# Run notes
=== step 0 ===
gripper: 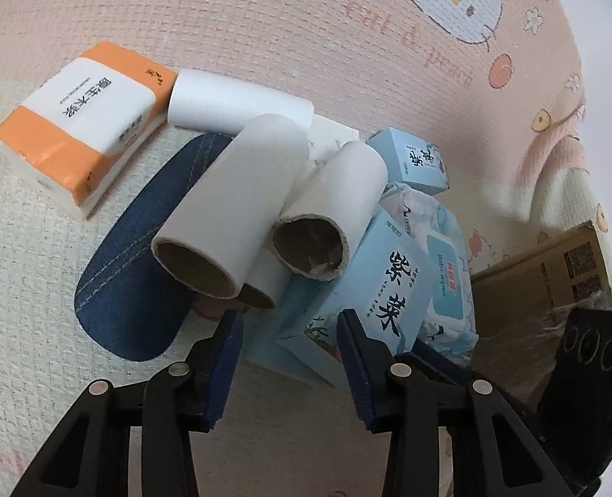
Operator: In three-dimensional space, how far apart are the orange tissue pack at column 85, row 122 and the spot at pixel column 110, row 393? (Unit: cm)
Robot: 14.2 centimetres
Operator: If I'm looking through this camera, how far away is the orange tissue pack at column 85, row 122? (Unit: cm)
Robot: 11.0 centimetres
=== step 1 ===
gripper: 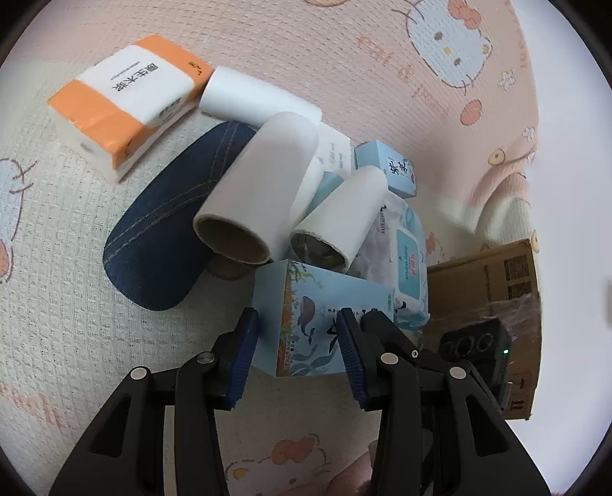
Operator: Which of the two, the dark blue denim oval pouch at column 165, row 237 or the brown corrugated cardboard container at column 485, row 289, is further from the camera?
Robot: The brown corrugated cardboard container
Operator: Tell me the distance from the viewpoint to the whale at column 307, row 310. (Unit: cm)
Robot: 12.1 centimetres
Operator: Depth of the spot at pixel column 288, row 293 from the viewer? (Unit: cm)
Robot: 11.6 centimetres
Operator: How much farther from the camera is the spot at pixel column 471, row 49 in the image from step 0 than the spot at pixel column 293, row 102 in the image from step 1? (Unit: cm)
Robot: 8.1 centimetres
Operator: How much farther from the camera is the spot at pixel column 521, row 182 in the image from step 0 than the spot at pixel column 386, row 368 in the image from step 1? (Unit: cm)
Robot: 39.1 centimetres
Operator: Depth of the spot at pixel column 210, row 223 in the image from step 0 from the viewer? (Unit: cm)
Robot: 11.7 centimetres
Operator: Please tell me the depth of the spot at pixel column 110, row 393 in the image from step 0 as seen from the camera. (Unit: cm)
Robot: 6.3 centimetres
